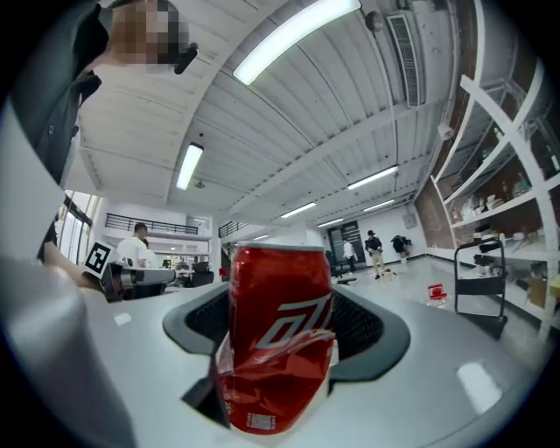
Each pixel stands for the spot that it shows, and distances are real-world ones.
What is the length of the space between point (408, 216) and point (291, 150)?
545.9 centimetres

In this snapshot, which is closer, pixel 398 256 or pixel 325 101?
pixel 325 101

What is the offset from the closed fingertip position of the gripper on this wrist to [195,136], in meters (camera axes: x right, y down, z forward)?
(-1.313, -1.311, 1.419)

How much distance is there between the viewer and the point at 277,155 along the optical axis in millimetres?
2251

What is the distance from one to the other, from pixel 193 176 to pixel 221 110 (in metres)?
1.594

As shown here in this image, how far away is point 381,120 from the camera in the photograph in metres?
1.396

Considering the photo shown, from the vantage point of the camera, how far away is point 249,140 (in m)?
1.845

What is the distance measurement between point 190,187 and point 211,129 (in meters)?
1.749

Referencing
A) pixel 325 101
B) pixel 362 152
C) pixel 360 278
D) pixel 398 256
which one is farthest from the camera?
pixel 398 256

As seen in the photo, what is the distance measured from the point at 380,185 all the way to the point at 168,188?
569.5 centimetres

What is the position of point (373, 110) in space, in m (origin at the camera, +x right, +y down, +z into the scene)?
(1.317, -1.656, 1.399)

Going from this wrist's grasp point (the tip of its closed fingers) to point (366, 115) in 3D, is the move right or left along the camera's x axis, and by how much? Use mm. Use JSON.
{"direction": "right", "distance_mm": 1239}

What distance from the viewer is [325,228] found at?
214.47 inches

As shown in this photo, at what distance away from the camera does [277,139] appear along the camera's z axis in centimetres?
191.3

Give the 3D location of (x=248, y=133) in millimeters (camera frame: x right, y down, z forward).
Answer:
(-550, -1307, 1713)

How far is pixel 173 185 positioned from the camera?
245.1 cm

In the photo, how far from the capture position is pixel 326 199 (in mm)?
4229

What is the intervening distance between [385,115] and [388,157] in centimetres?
135.7

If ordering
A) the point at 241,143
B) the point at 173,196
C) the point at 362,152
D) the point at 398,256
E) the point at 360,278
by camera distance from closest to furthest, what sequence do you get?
1. the point at 241,143
2. the point at 362,152
3. the point at 173,196
4. the point at 360,278
5. the point at 398,256

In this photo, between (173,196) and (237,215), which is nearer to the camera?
(173,196)

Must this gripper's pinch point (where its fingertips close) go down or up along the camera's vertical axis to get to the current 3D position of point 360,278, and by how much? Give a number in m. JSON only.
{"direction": "down", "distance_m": 1.819}

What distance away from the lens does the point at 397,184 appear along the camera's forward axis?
355.7cm

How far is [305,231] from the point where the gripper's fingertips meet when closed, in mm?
5011

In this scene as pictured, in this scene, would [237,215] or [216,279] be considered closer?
[216,279]

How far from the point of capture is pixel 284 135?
72.49 inches

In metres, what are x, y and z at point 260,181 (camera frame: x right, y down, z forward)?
(-0.574, -0.923, 2.961)

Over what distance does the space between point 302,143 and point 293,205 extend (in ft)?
8.235
